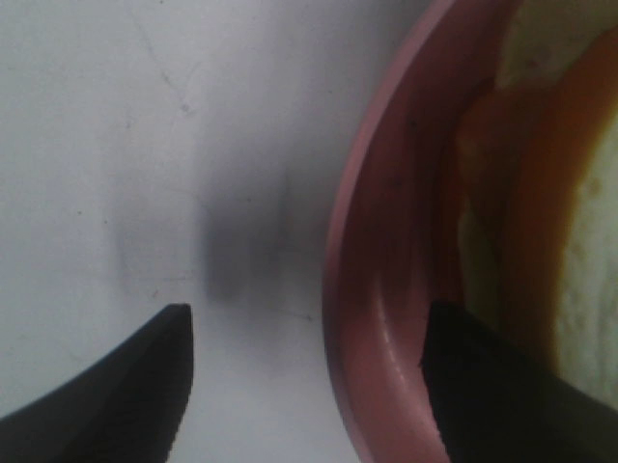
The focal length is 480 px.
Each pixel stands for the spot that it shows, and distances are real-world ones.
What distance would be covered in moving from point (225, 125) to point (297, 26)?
1.31 inches

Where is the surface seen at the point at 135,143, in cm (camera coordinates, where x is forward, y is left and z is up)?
(13.5, 4.8, 2.0)

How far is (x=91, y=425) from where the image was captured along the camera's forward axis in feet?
0.221

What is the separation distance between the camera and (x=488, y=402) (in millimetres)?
87

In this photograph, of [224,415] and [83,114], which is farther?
[224,415]

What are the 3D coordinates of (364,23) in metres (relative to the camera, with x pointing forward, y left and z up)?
(0.131, -0.015, 0.051)

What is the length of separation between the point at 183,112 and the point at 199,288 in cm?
5.2

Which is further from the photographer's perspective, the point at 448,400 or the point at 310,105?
the point at 310,105

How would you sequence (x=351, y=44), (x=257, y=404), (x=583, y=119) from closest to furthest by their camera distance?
1. (x=583, y=119)
2. (x=351, y=44)
3. (x=257, y=404)

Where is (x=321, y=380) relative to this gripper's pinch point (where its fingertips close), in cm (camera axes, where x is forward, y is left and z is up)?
(3.6, -0.4, -2.3)

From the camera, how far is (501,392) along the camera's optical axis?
8.2 cm

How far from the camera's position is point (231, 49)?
131 mm

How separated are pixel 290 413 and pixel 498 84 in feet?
0.383

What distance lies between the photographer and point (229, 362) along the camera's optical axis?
0.501ft

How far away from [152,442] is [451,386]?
6.1cm

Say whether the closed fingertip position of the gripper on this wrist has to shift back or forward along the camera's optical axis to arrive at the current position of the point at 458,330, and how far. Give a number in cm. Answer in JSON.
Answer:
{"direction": "back", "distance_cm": 1.9}

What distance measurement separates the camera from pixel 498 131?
10.3 cm

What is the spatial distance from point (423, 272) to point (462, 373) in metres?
0.042

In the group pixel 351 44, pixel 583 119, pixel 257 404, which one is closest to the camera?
pixel 583 119

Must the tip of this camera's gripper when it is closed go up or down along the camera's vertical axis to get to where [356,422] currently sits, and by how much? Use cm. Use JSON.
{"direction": "down", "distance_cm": 2.5}

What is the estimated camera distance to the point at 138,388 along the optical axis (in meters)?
0.084

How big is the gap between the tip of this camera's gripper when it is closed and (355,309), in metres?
0.020

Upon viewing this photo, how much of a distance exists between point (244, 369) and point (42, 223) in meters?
0.074

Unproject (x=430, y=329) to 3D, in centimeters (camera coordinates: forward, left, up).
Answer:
(11.7, -2.9, -2.8)

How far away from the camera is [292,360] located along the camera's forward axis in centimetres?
15.4

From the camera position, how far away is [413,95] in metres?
0.122

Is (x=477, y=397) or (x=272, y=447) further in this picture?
(x=272, y=447)
